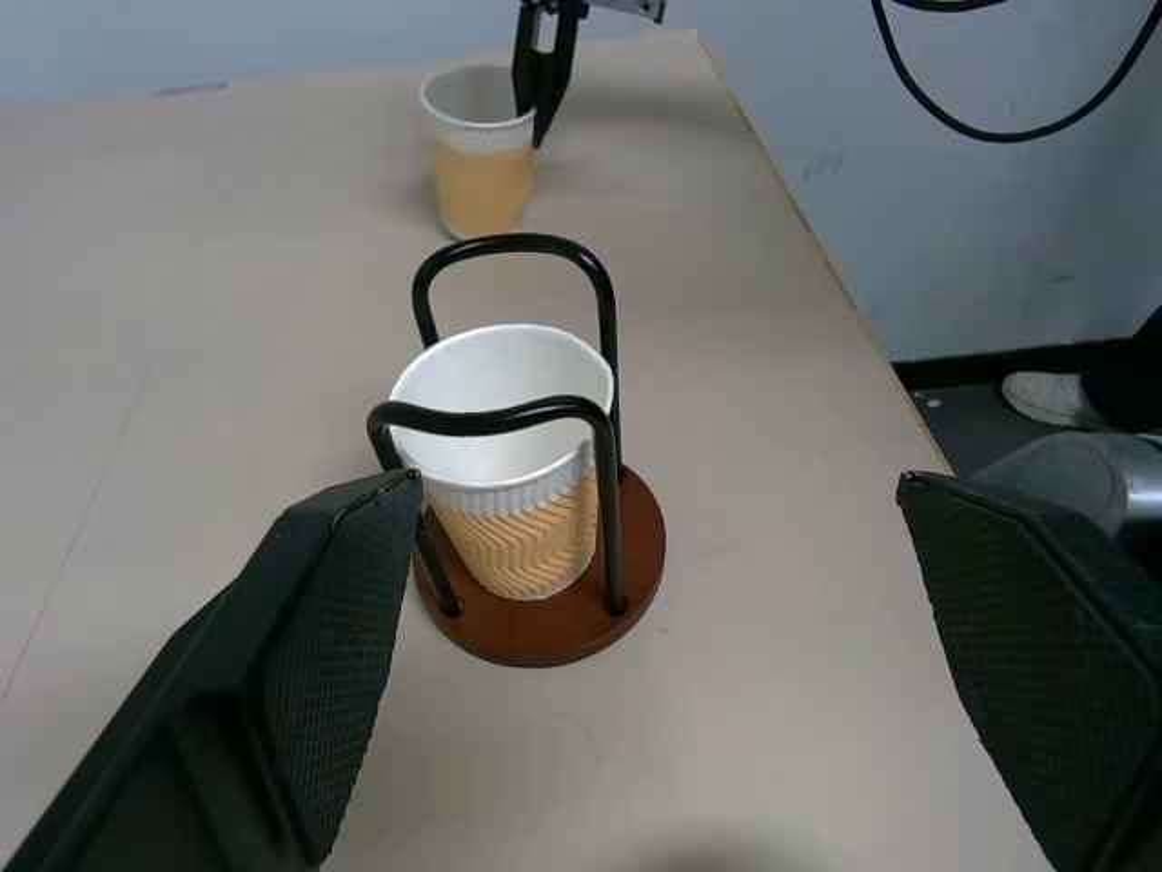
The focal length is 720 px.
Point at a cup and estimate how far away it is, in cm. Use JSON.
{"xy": [482, 140], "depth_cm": 40.2}
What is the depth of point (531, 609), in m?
0.266
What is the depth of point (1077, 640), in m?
0.066
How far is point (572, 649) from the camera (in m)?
0.257
